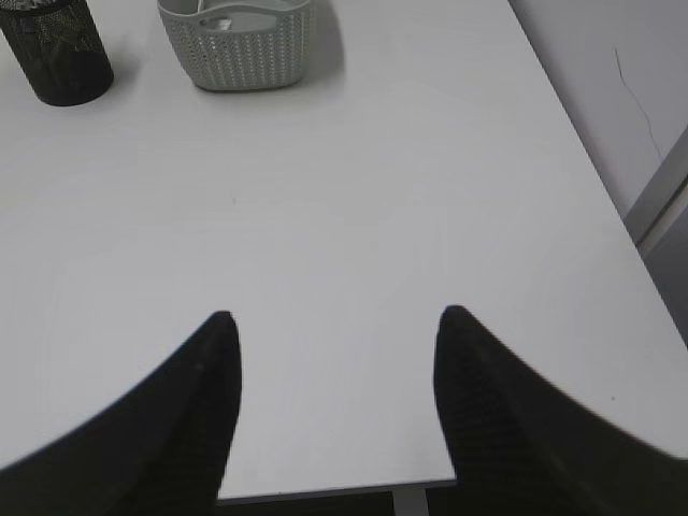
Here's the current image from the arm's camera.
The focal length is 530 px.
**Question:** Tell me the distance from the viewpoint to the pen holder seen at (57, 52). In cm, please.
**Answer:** 48.2

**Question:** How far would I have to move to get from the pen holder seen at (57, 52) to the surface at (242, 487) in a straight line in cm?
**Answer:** 41.1

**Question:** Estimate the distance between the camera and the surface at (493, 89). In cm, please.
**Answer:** 53.7

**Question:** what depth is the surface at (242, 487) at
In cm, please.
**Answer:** 31.1

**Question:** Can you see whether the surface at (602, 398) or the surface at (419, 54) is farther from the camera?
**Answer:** surface at (419, 54)

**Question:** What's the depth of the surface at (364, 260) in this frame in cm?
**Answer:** 40.9

